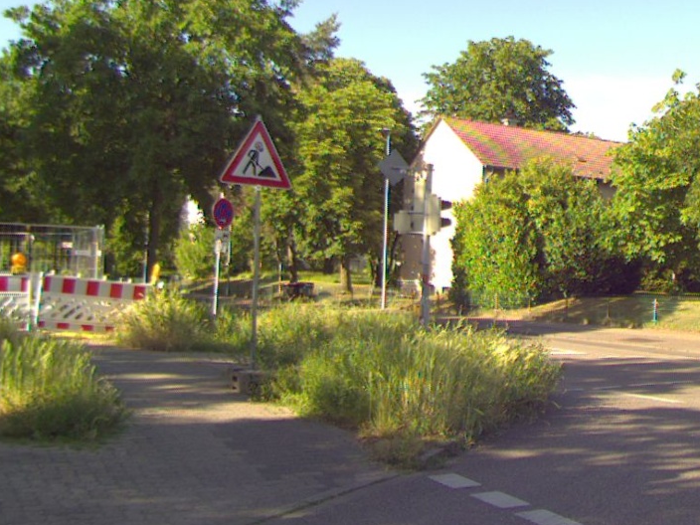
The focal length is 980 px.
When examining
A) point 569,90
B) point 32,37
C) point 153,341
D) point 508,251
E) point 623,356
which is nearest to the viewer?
point 153,341

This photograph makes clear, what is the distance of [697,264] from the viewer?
47.6 m

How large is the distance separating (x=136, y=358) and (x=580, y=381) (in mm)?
5886

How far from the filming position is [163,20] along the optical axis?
2874 cm

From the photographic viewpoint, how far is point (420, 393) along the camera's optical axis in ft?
29.9

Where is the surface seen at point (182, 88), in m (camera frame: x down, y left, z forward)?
(-4.40, 4.27, 27.11)

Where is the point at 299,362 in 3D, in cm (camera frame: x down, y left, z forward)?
(97, 47, 1021)

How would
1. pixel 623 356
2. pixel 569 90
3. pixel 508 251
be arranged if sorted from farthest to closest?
pixel 569 90, pixel 508 251, pixel 623 356

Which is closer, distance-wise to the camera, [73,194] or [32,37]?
[73,194]

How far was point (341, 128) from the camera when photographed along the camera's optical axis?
56760mm

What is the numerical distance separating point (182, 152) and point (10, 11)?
1088 cm

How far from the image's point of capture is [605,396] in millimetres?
11802

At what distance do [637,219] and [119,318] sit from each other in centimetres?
2121

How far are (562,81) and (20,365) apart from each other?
70.4 m

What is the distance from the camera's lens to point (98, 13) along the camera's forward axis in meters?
27.8

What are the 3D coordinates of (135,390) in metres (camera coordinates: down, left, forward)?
(1.23, 2.09, 10.43)

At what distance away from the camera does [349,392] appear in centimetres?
941

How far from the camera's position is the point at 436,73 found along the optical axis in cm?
7818

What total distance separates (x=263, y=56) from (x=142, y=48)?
148 inches

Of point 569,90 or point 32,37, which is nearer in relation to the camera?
point 32,37

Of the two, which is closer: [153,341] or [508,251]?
[153,341]

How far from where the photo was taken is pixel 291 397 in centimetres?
1004

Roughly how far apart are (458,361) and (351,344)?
5.85ft
